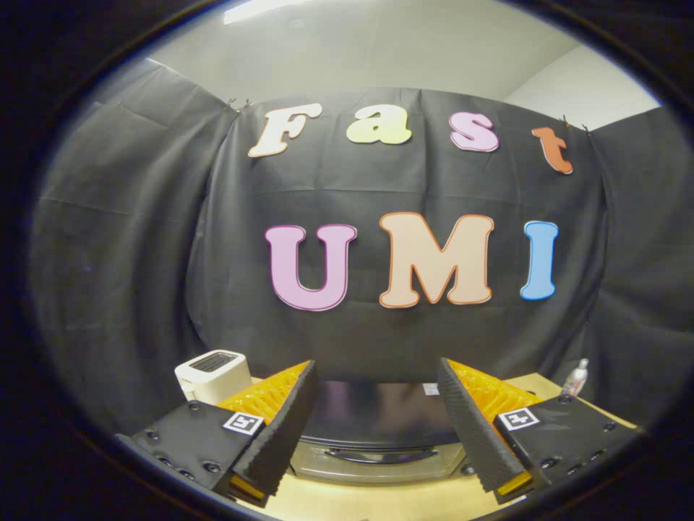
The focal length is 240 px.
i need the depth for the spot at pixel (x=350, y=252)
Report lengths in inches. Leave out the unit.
28.2

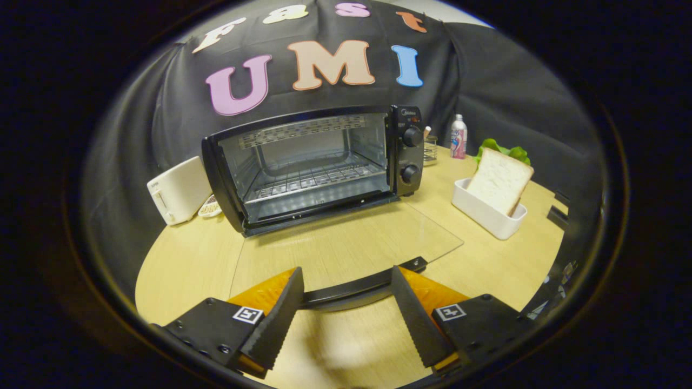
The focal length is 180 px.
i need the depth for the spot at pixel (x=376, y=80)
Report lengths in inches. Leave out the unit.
24.1

